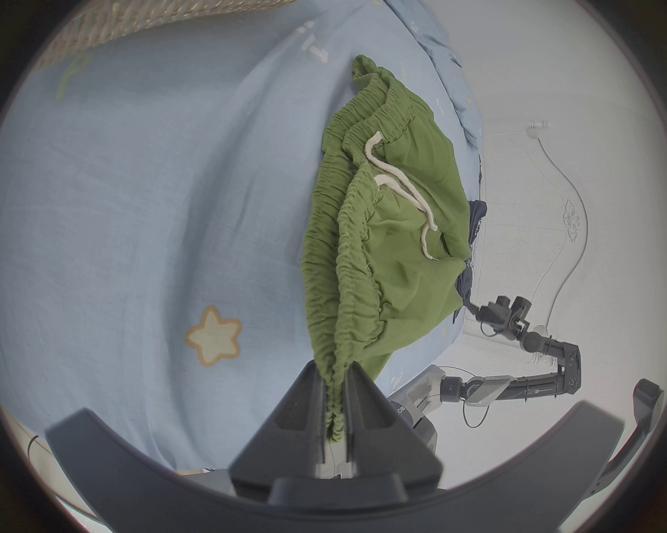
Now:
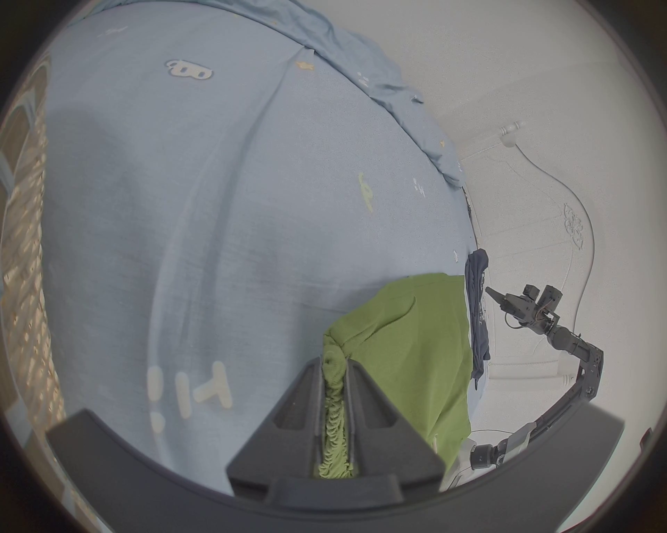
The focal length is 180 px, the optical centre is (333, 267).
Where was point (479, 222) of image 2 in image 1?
[486, 191]
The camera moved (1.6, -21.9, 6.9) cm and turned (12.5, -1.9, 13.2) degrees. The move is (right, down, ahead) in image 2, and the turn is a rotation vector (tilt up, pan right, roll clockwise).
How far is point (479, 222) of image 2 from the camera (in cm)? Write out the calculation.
In image 1: (486, 191)
Lens distortion: too large to triangulate
Estimated depth ≈ 82.2 cm
